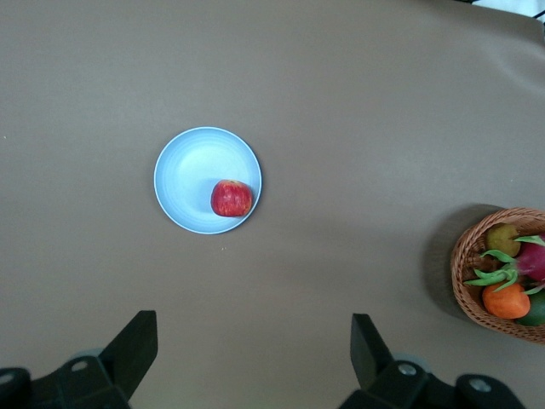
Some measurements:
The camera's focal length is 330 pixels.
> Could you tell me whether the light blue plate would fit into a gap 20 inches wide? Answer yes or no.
yes
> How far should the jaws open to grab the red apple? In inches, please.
2.8 inches
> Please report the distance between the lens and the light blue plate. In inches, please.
24.5 inches
